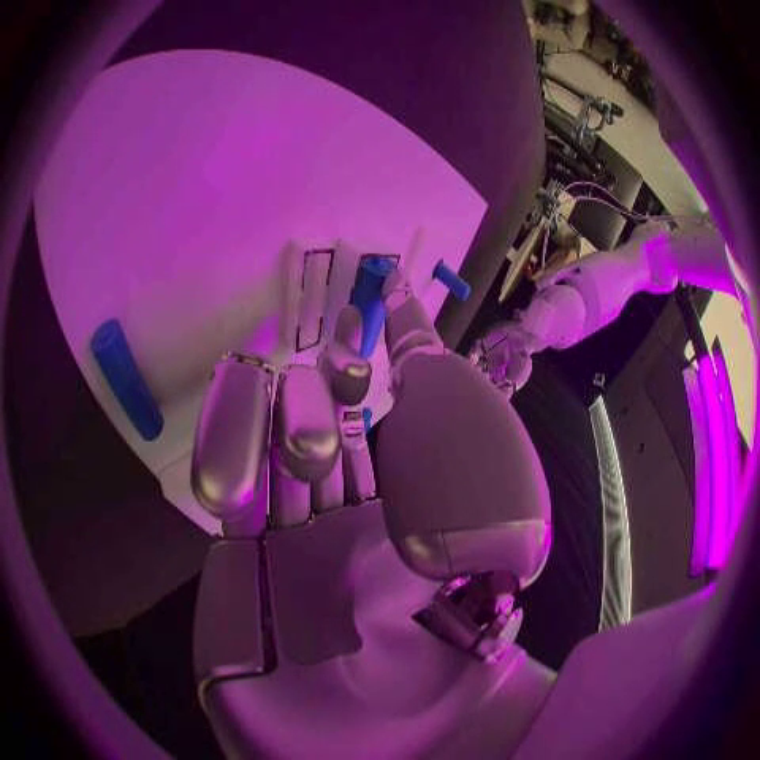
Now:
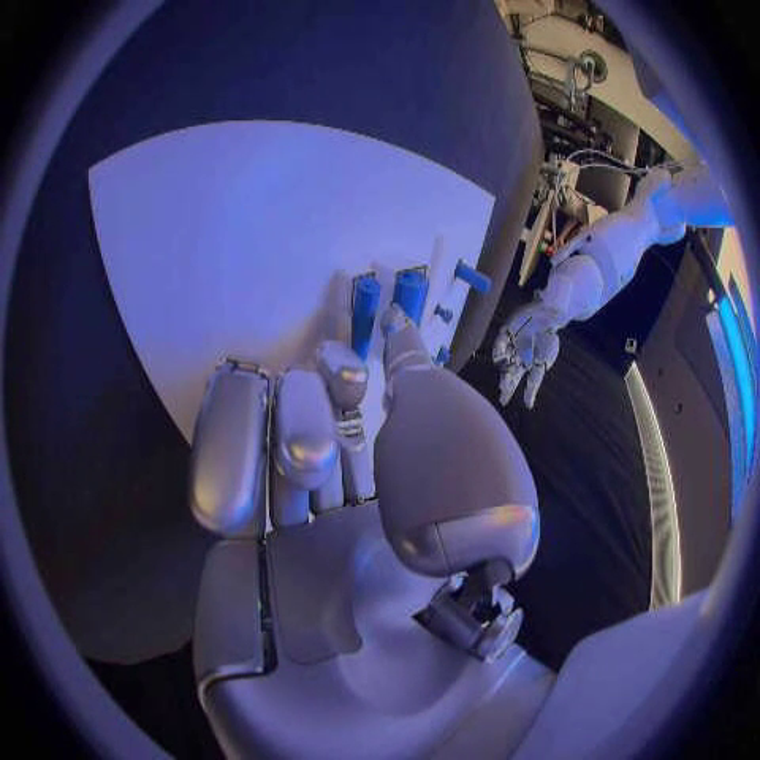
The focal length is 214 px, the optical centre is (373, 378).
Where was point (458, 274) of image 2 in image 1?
[437, 275]
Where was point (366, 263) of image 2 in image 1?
[331, 238]
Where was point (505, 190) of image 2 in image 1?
[499, 201]
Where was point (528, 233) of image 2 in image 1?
[514, 253]
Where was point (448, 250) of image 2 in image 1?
[429, 247]
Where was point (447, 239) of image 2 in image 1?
[429, 234]
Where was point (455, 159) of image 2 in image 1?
[451, 149]
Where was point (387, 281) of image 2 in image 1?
[349, 262]
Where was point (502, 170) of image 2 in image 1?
[500, 179]
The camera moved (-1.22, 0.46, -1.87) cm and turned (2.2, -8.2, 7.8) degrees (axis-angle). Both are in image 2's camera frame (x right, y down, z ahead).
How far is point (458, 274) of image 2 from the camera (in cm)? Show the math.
Match in image 1: (437, 275)
Lens distortion: too large to triangulate
Depth by eye ≈ 23.2 cm
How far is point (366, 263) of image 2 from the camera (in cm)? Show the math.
Match in image 1: (331, 238)
Lens distortion: too large to triangulate
Depth by eye ≈ 14.0 cm
